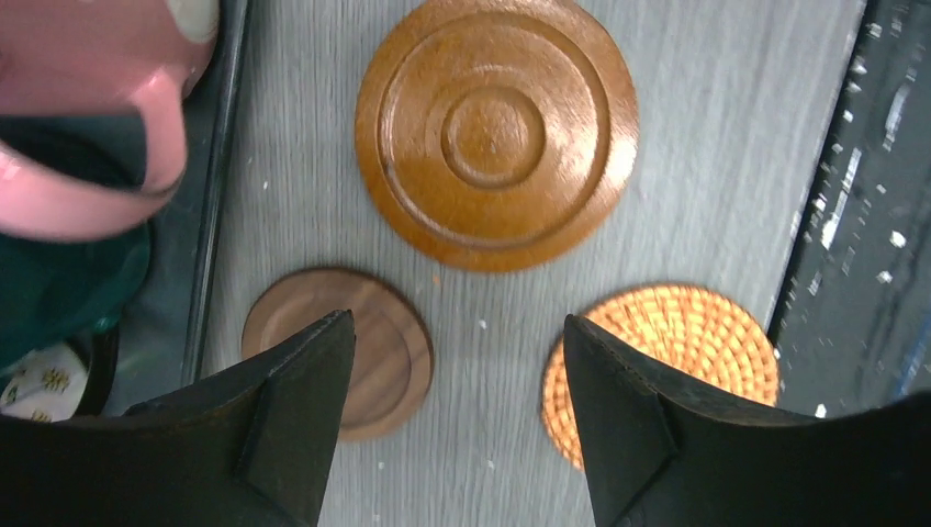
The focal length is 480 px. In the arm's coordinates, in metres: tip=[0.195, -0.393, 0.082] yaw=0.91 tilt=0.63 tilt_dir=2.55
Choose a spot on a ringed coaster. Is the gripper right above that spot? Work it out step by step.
Ringed coaster: pixel (495, 130)
Spot straight below the gripper: (466, 272)
Error right in the image ≈ 0.012 m
Error up in the image ≈ 0.061 m
Image right, in the arm's axes = (cos(yaw), sin(yaw)) = (cos(0.91), sin(0.91)) = (0.614, 0.790)
Image up, in the arm's axes = (-sin(yaw), cos(yaw)) = (-0.790, 0.614)
Move = error right · image right + error up · image up = 0.012 · (0.614, 0.790) + 0.061 · (-0.790, 0.614) = (-0.041, 0.047) m
New position = tip + move = (0.195, -0.393) + (-0.041, 0.047) = (0.154, -0.346) m
Distance to move = √((-0.041)² + 0.047²) = 0.062 m
Lined up (within 0.02 m)? 0.062 ≥ 0.02, so no
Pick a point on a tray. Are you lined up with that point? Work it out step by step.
Tray: pixel (217, 165)
Spot straight below the gripper: (466, 272)
Error right in the image ≈ -0.092 m
Error up in the image ≈ 0.048 m
Image right, in the arm's axes = (cos(yaw), sin(yaw)) = (cos(0.91), sin(0.91)) = (0.614, 0.790)
Image up, in the arm's axes = (-sin(yaw), cos(yaw)) = (-0.790, 0.614)
Move = error right · image right + error up · image up = -0.092 · (0.614, 0.790) + 0.048 · (-0.790, 0.614) = (-0.094, -0.043) m
New position = tip + move = (0.195, -0.393) + (-0.094, -0.043) = (0.101, -0.436) m
Distance to move = √((-0.094)² + (-0.043)²) = 0.103 m
Lined up (within 0.02 m)? 0.103 ≥ 0.02, so no
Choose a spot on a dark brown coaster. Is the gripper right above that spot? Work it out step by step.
Dark brown coaster: pixel (387, 358)
Spot straight below the gripper: (466, 272)
Error right in the image ≈ -0.037 m
Error up in the image ≈ -0.040 m
Image right, in the arm's axes = (cos(yaw), sin(yaw)) = (cos(0.91), sin(0.91)) = (0.614, 0.790)
Image up, in the arm's axes = (-sin(yaw), cos(yaw)) = (-0.790, 0.614)
Move = error right · image right + error up · image up = -0.037 · (0.614, 0.790) + (-0.040) · (-0.790, 0.614) = (0.009, -0.054) m
New position = tip + move = (0.195, -0.393) + (0.009, -0.054) = (0.204, -0.447) m
Distance to move = √(0.009² + (-0.054)²) = 0.055 m
Lined up (within 0.02 m)? 0.055 ≥ 0.02, so no
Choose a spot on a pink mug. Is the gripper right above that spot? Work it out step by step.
Pink mug: pixel (77, 111)
Spot straight below the gripper: (466, 272)
Error right in the image ≈ -0.119 m
Error up in the image ≈ 0.066 m
Image right, in the arm's axes = (cos(yaw), sin(yaw)) = (cos(0.91), sin(0.91)) = (0.614, 0.790)
Image up, in the arm's axes = (-sin(yaw), cos(yaw)) = (-0.790, 0.614)
Move = error right · image right + error up · image up = -0.119 · (0.614, 0.790) + 0.066 · (-0.790, 0.614) = (-0.125, -0.053) m
New position = tip + move = (0.195, -0.393) + (-0.125, -0.053) = (0.070, -0.446) m
Distance to move = √((-0.125)² + (-0.053)²) = 0.136 m
Lined up (within 0.02 m)? 0.136 ≥ 0.02, so no
